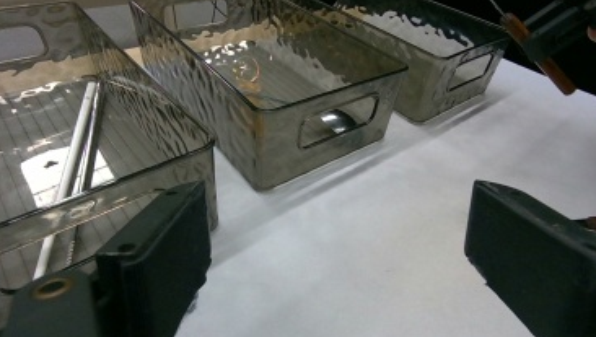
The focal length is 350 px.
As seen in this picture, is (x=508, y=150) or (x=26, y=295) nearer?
(x=26, y=295)

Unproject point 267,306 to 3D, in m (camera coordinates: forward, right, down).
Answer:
(0.211, -0.018, 0.083)

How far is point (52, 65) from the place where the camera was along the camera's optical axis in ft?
1.18

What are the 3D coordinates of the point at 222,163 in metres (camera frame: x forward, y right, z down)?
(0.304, -0.064, -0.004)

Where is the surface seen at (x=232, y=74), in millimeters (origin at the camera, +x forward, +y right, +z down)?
(420, -77, -111)

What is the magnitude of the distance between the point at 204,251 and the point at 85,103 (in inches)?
12.14

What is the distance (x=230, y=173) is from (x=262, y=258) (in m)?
0.09

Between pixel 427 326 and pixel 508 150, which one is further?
pixel 508 150

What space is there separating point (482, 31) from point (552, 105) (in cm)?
13.6

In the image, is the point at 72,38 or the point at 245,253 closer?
the point at 245,253

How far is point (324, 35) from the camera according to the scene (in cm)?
37.3

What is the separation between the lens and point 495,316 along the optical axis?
0.22m

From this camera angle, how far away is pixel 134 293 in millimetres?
64

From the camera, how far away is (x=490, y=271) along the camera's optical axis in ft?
0.27

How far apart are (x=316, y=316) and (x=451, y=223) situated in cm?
13.6

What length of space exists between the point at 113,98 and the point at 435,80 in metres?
0.32

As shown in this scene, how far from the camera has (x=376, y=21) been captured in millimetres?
545

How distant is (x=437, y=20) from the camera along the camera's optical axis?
0.47 m

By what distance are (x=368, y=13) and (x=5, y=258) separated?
0.53m

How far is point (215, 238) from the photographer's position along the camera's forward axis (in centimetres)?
24.5

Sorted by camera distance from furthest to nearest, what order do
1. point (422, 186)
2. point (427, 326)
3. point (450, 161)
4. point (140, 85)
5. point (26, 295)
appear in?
point (450, 161), point (422, 186), point (140, 85), point (427, 326), point (26, 295)

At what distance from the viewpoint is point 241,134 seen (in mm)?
263

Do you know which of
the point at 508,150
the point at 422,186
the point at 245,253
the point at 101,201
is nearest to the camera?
the point at 101,201
